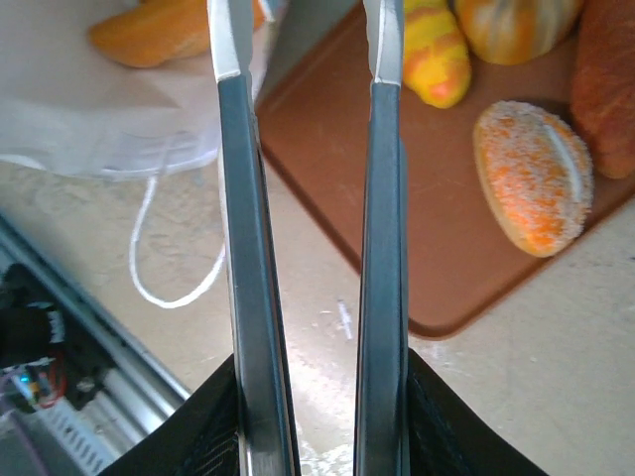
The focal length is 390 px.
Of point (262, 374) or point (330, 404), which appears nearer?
point (262, 374)

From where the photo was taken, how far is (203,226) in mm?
393

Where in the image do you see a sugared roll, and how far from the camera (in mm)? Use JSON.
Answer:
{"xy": [535, 174], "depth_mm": 245}

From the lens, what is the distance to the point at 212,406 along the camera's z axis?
0.066 m

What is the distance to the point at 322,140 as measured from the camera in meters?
0.354

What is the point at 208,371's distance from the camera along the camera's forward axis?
37.6cm

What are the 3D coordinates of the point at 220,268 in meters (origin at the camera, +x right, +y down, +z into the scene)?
(-0.095, 0.032, 0.382)

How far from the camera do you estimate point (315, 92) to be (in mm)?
362

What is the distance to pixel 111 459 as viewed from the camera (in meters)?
0.404

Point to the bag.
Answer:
[80, 99]

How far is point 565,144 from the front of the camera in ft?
0.810

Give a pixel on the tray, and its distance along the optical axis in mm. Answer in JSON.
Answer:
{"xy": [437, 198], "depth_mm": 315}

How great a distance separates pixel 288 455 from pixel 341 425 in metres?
0.281

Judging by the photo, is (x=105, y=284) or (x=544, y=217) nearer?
(x=544, y=217)

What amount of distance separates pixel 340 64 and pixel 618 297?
0.289 metres

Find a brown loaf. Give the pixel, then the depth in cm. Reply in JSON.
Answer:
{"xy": [605, 89], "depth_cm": 24.8}

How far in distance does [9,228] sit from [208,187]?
1.013 feet

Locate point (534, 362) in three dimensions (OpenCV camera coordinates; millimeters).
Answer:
(159, 93, 284)

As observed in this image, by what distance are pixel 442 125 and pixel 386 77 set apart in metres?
0.245

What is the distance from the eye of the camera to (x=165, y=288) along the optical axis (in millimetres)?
403

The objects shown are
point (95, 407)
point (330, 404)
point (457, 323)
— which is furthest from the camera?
point (95, 407)
